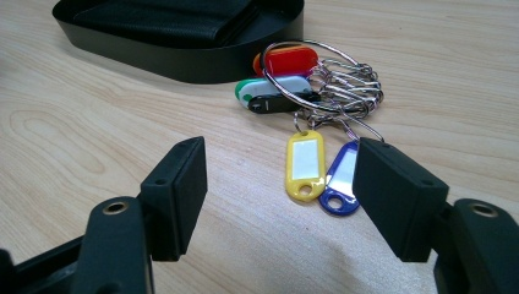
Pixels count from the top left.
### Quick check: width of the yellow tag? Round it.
2 centimetres

